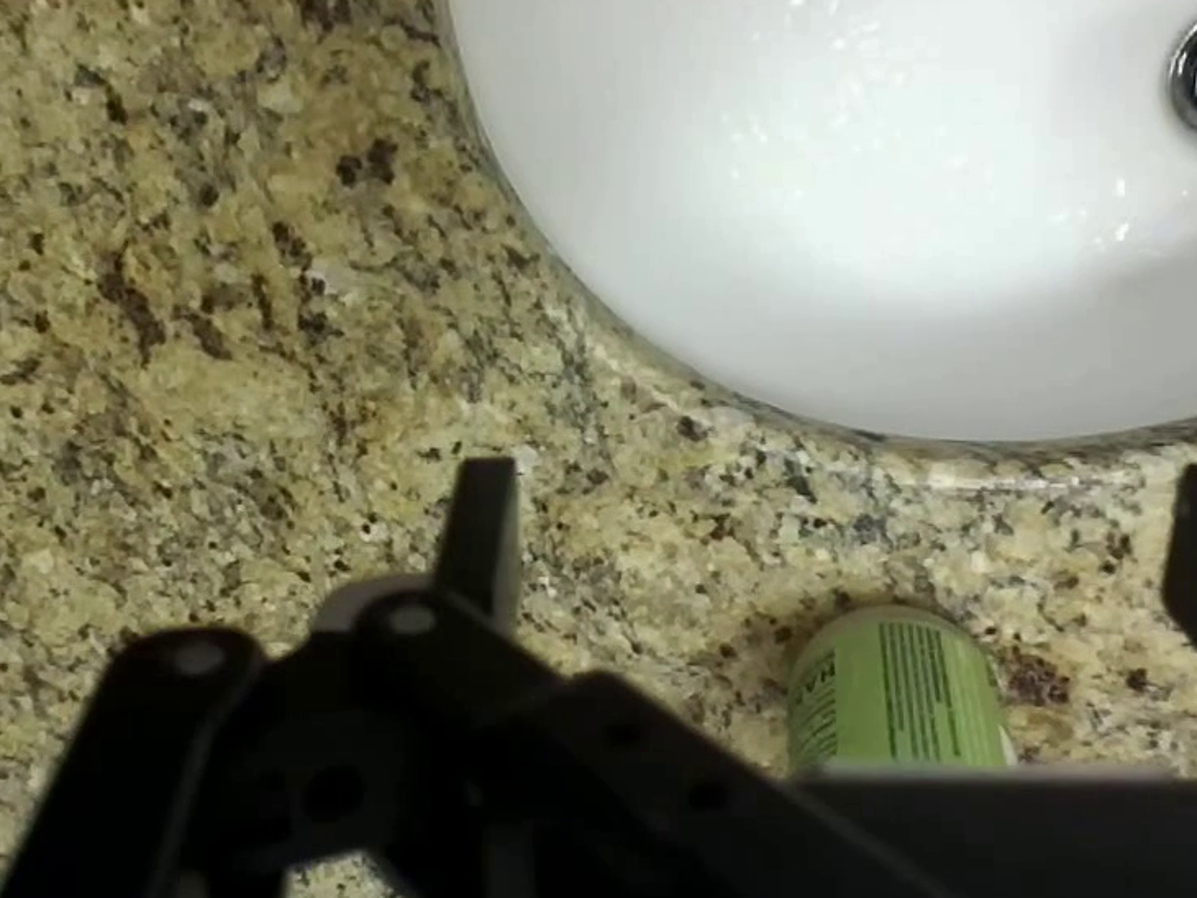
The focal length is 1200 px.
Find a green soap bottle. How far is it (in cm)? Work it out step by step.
Location: (899, 693)
Endpoints: (788, 689), (998, 686)
Size in the image = sqrt((998 - 788)^2 + (689 - 686)^2) = 210 px
Physical size: about 6.2 cm
Depth = focal length * physical size / size in the image = 1200 * 6.2 / 210 = 35.4 cm
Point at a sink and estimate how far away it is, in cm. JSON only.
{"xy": [807, 212], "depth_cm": 46.9}
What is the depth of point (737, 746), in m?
0.425
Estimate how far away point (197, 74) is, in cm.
36.1
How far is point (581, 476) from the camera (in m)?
0.394
